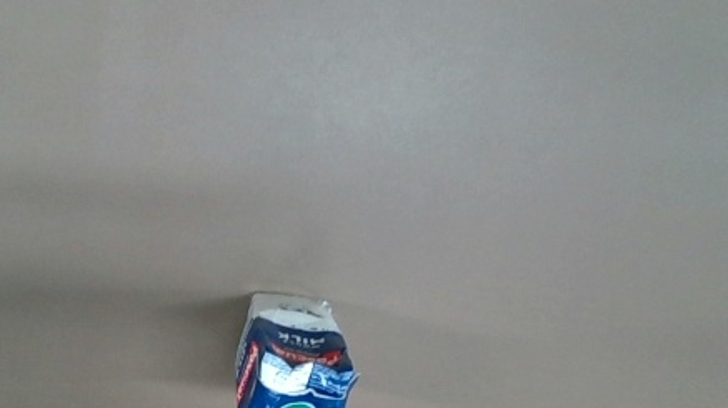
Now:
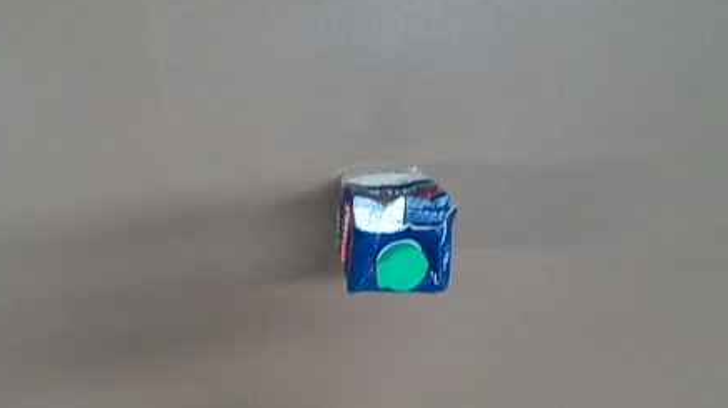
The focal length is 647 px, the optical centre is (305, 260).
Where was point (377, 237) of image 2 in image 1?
[278, 396]
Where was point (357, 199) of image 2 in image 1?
[268, 352]
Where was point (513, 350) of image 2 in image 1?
out of view
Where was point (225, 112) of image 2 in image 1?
[154, 205]
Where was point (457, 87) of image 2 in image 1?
[381, 238]
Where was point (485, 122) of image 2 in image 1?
[399, 276]
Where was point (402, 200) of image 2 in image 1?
[310, 366]
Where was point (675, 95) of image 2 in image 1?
[567, 293]
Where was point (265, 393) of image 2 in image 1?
out of view
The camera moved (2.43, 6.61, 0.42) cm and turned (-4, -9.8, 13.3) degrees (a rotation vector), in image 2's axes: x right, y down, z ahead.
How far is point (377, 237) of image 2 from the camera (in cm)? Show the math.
Match in image 1: (278, 396)
Lens distortion: small
Without the rotation = (278, 396) rotated by (4, 9.8, -13.3) degrees = (415, 341)
Disparity in y = 341 − 237 = 104 px
Pixels from centre = 341 − 260 = 81 px
Depth = (focal length × move down − pixels from centre × move ahead) ÷ disparity = (647 × 6.61 − 81 × 0.42) ÷ 104 = (4276.67 − 34.02) ÷ 104 = 4242.65 ÷ 104 = 40.8 cm
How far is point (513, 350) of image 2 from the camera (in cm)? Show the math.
Match in image 1: out of view, so can't triangulate
Depth ≈ 63.8 cm
